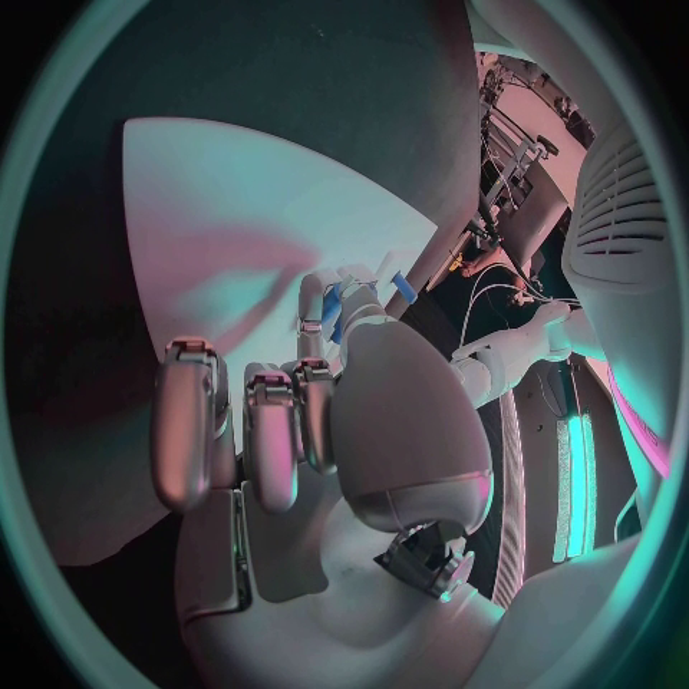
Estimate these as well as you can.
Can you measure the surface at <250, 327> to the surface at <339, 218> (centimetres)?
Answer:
8.3 centimetres
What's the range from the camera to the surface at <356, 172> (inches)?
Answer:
3.8 inches
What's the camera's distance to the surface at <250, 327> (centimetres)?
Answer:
12.2 centimetres
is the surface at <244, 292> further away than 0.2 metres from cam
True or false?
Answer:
False
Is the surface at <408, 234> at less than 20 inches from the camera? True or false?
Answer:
True
